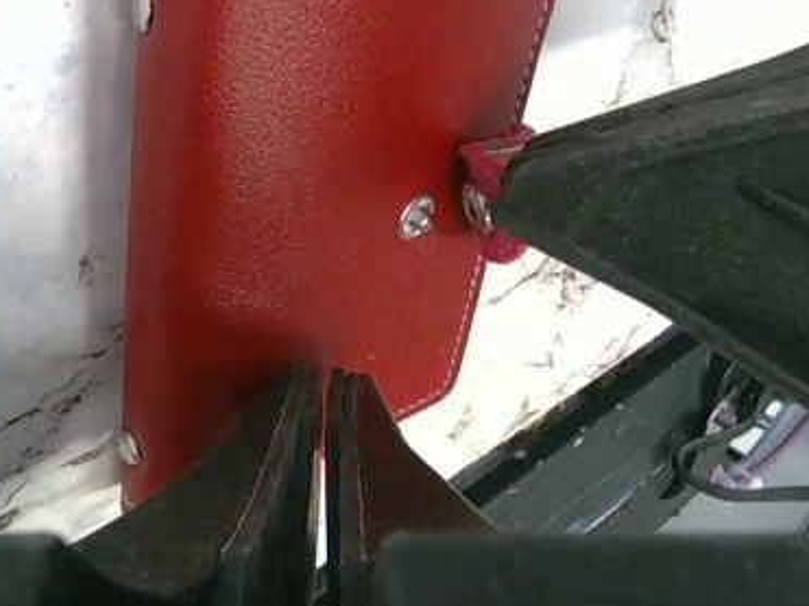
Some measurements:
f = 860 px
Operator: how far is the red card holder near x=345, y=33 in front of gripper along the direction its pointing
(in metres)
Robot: 0.019
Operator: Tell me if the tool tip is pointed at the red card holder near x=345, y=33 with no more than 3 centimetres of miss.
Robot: No
